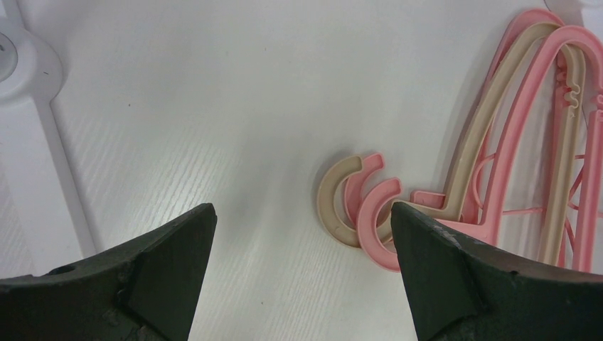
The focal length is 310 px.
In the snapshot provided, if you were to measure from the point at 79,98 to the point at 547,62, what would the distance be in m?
0.404

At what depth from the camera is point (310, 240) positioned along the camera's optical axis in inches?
10.01

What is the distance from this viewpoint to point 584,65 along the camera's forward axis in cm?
30.0

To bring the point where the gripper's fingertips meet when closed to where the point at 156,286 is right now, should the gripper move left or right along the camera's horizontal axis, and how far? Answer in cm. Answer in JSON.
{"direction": "left", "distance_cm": 4.2}

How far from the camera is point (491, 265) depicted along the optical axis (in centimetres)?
7.4

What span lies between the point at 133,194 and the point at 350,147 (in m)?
0.176

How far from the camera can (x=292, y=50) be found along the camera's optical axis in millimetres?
261

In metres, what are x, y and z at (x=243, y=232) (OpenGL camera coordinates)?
(-0.050, -0.049, -0.243)

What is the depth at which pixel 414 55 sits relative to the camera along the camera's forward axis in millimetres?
286

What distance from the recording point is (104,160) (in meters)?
0.225

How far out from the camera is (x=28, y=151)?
0.199m

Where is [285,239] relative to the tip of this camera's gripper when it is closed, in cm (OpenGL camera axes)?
(-1.5, -3.7, -10.1)

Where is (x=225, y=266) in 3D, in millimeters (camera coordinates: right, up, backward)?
(-63, -74, -239)

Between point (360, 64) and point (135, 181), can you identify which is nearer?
point (135, 181)

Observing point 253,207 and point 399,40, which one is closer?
point 253,207

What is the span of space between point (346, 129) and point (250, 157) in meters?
0.086

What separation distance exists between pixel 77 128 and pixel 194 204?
10.0cm

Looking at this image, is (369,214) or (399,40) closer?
(369,214)

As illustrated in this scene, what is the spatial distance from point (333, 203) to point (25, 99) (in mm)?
225

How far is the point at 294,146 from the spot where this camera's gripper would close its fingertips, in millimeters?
114

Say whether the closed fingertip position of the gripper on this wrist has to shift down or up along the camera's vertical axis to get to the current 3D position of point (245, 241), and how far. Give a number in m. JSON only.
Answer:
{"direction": "down", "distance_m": 0.037}

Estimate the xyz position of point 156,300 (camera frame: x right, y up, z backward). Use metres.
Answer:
(-0.044, -0.038, -0.090)

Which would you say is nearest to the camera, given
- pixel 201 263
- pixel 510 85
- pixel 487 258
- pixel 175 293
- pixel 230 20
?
pixel 487 258

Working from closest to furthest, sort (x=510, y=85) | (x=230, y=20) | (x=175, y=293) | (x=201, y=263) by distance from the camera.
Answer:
(x=175, y=293) < (x=201, y=263) < (x=230, y=20) < (x=510, y=85)

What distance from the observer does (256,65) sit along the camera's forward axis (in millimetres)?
253

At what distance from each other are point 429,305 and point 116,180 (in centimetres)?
22.3

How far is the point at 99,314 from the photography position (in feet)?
0.215
